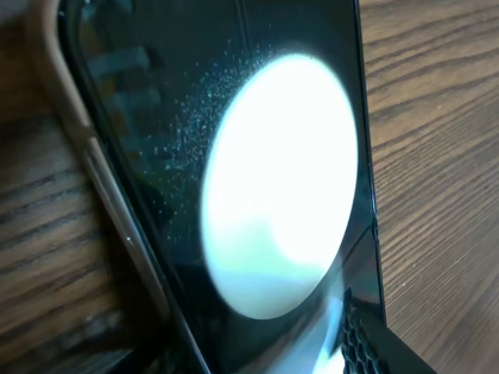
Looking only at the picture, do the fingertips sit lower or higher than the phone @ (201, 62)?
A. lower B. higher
A

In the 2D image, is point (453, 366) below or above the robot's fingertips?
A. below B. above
A

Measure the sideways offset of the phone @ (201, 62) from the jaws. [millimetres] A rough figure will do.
left by 13 mm

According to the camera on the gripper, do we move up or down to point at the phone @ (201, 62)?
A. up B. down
A

